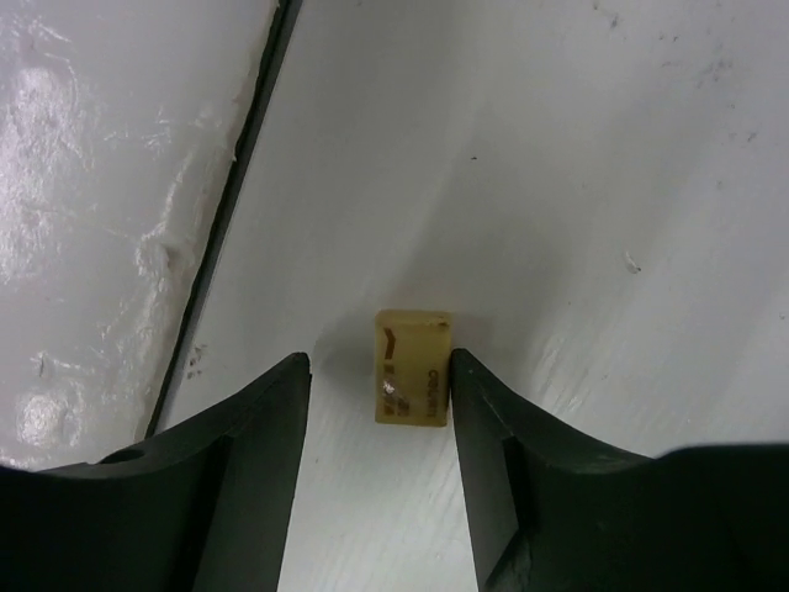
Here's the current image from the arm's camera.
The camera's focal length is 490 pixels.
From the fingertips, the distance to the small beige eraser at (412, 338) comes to 15mm.
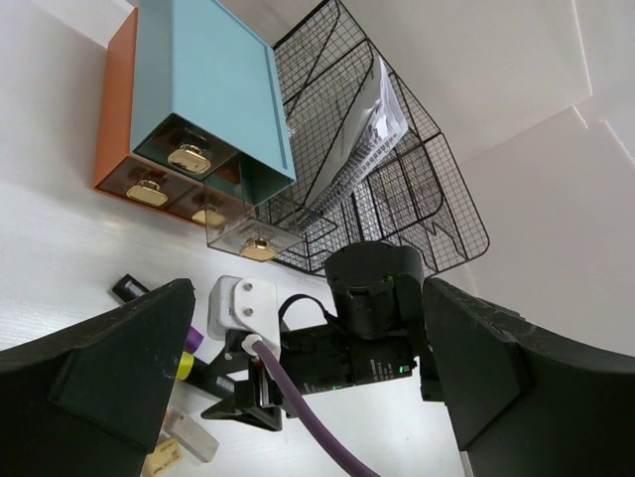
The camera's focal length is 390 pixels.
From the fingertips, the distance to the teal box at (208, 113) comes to 279mm.
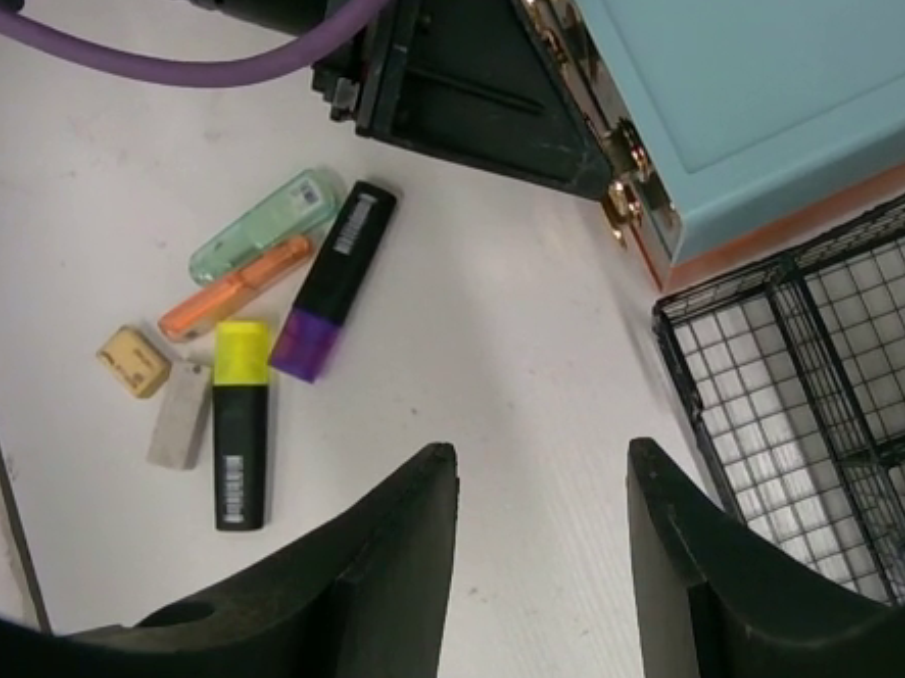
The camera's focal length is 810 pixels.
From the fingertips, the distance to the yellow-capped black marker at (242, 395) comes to 294mm.
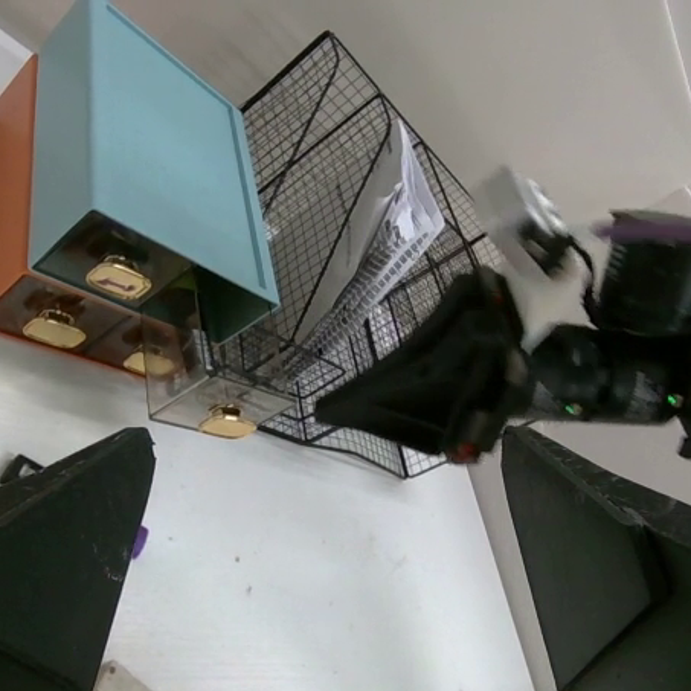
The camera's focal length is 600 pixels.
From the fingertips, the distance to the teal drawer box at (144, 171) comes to 317mm.
